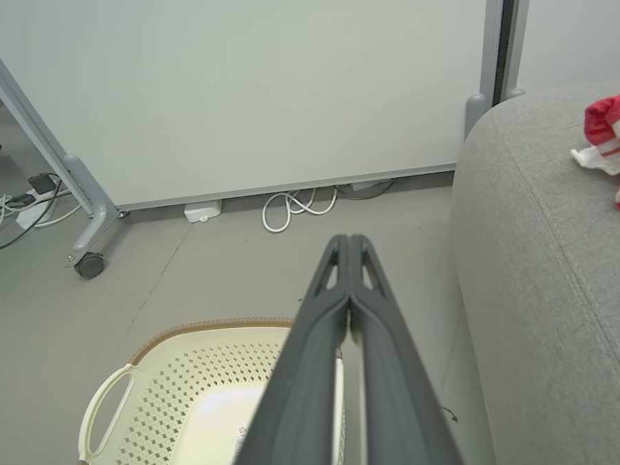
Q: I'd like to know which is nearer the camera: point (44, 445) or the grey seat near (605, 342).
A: The grey seat near (605, 342), I think.
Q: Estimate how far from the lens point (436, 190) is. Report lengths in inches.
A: Approximately 32.5 in.
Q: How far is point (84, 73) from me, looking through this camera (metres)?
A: Around 0.724 m.
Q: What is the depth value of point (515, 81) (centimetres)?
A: I'd say 62.3 cm.
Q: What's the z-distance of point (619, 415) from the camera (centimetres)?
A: I'd say 15.5 cm.
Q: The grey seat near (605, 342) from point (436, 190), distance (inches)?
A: It comes to 27.1 in.
